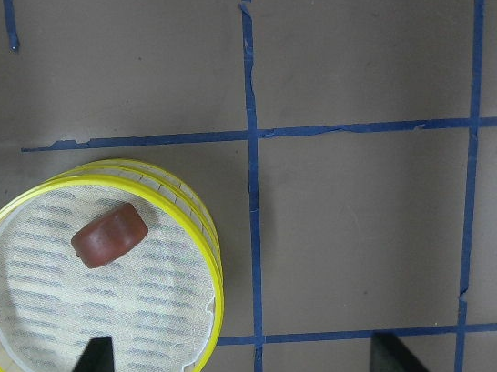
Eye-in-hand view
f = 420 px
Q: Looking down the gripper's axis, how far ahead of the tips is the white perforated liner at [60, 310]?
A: 23.2 centimeters
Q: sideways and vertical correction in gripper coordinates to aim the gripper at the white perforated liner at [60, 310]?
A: left by 15.2 centimeters and down by 8.1 centimeters
